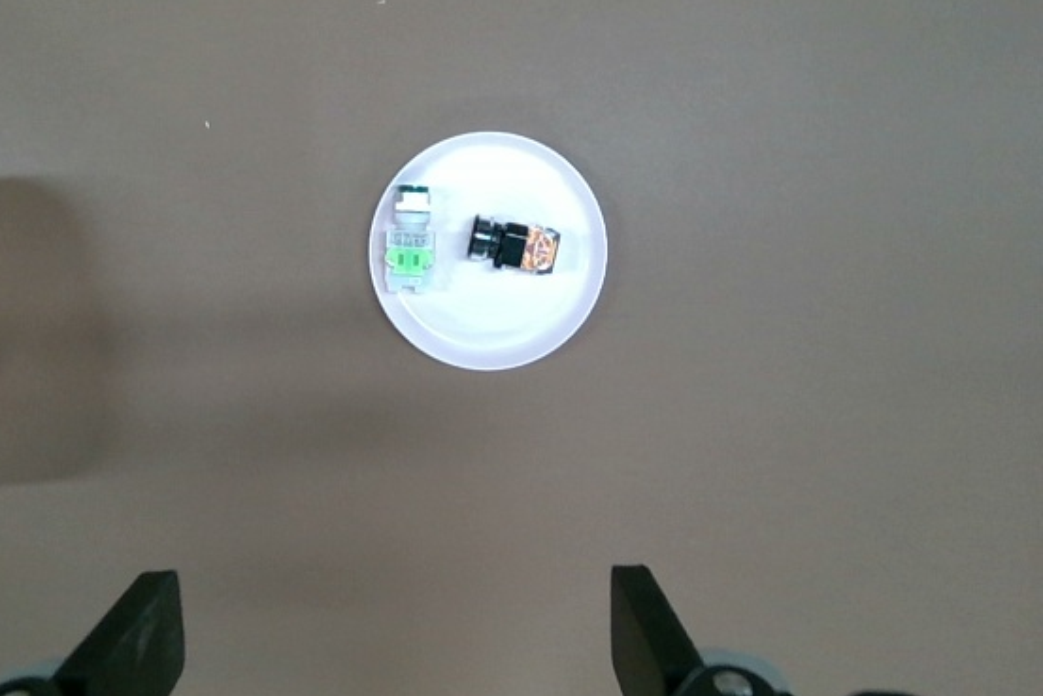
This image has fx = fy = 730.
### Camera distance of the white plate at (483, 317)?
59.0 cm

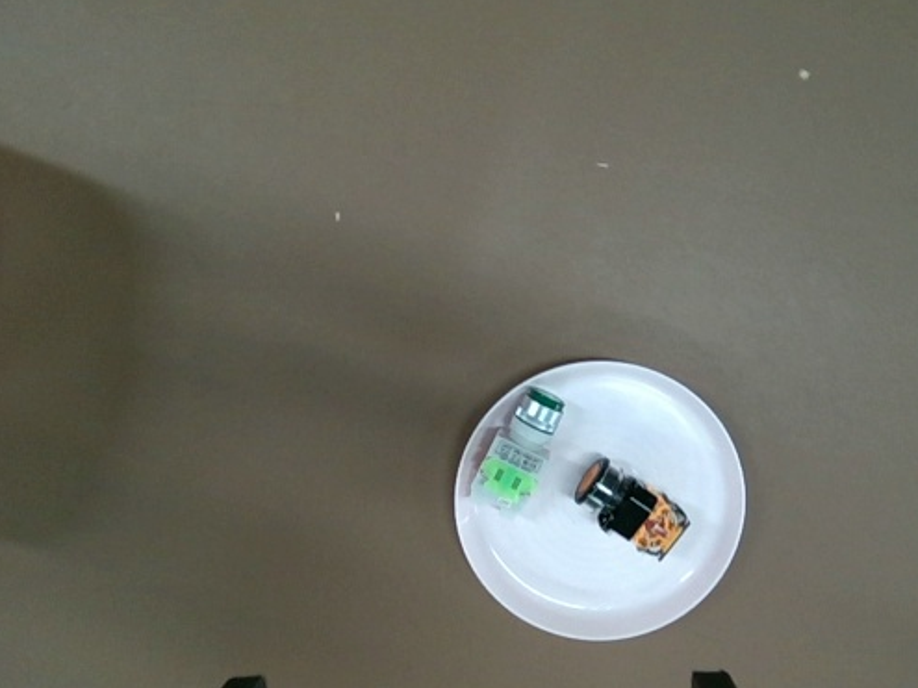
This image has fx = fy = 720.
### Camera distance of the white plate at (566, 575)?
48.3 cm

